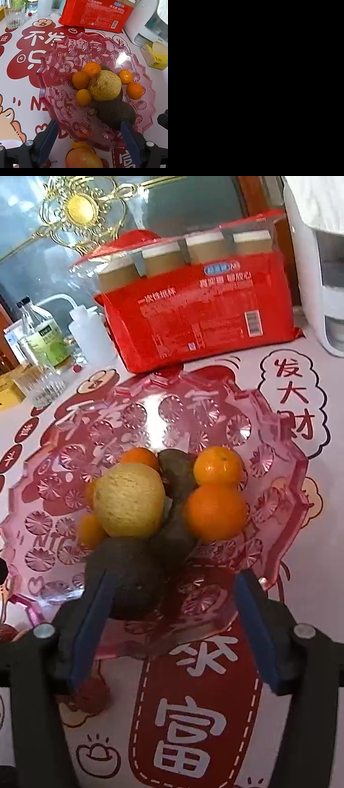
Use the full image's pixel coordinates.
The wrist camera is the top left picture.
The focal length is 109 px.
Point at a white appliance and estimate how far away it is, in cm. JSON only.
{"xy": [154, 19], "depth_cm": 30.6}
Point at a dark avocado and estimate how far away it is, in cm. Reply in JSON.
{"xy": [115, 113], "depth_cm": 18.3}
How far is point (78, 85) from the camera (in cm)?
23.4
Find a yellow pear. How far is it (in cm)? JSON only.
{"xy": [105, 87], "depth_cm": 20.0}
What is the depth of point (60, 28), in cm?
33.7
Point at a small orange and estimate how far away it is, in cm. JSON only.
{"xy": [84, 97], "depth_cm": 21.8}
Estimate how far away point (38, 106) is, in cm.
21.3
